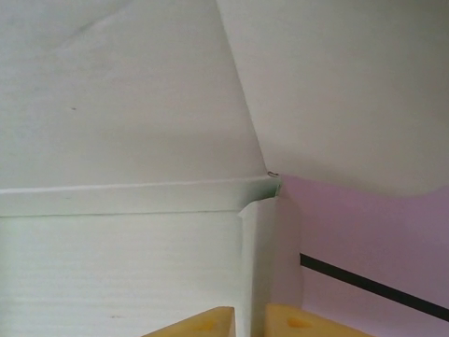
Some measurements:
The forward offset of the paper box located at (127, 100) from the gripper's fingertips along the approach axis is 0.082 m.
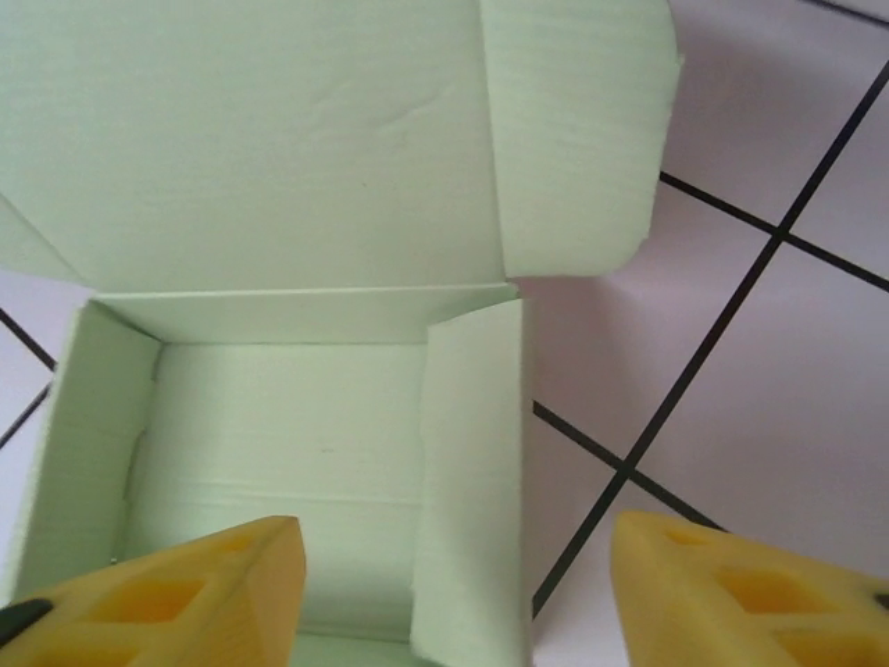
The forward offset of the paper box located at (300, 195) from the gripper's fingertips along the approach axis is 0.075 m.
